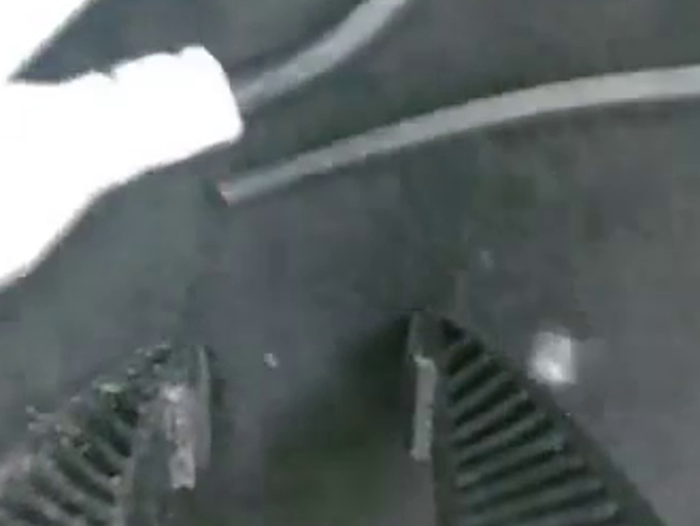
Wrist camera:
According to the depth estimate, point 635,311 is one hundred thirty-one millimetres from the camera.
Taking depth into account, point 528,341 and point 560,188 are twenty-one millimetres apart.
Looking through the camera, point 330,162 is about one hundred ten millimetres away.
